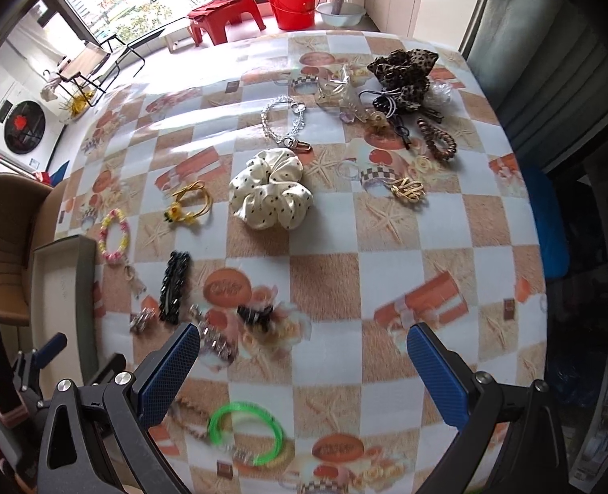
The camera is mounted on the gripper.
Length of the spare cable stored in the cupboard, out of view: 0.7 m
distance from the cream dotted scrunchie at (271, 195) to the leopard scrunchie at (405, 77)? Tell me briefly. roughly 243 mm
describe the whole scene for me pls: Scrunchies, hair ties and bracelets are spread over a table with a brown and white checkered cover, and two gripper fingers with blue pads reach in from the bottom. A shallow tray sits at the left edge of the table. Behind it are a front-loading washing machine, a red stool and a bright window.
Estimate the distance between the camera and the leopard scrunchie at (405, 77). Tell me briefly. 243 mm or so.
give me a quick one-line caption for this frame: An open two-finger gripper faces a table with a checkered, starfish-patterned cover and a scattering of hair accessories and bracelets.
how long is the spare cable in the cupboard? 0.7 m
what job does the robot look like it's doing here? It looks like it's picking up or sorting hair ties and bracelets on a table.
